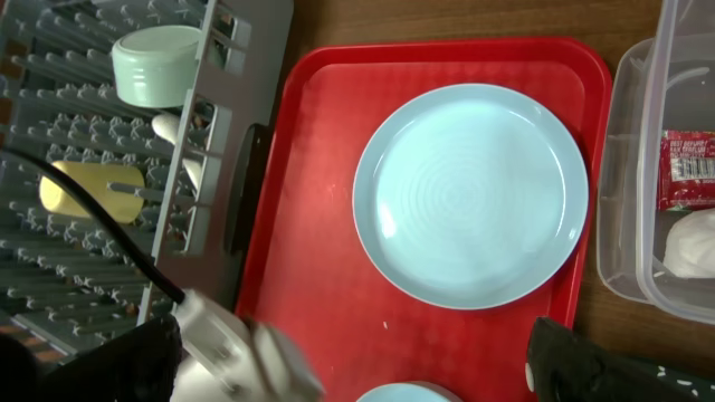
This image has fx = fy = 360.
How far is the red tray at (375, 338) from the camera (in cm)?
32.7
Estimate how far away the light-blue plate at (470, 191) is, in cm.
28.5
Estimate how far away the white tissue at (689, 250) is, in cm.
21.7
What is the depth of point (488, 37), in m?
0.32
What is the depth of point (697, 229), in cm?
21.3
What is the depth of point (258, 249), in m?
0.39
